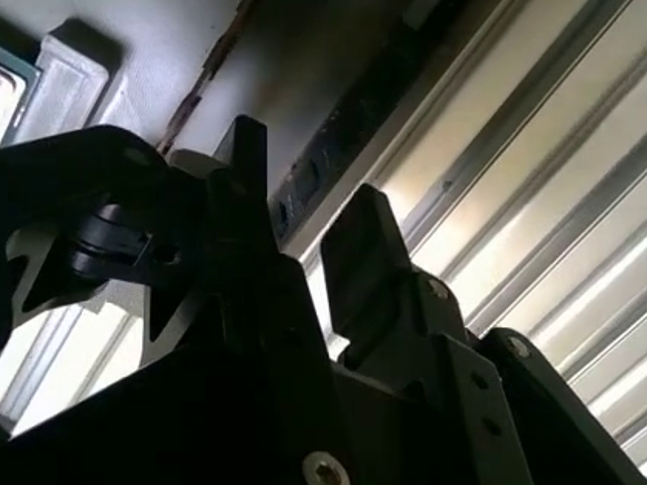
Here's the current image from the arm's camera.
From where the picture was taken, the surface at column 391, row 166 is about 7.0 inches away.
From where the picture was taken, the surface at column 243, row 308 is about 3.5 inches away.
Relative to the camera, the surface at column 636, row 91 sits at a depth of 6.7 inches.
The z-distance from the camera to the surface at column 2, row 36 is 5.7 inches.
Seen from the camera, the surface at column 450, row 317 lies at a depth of 4.5 inches.
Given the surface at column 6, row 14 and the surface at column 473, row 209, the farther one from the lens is the surface at column 473, row 209.
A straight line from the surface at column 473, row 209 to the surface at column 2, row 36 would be 5.5 inches long.
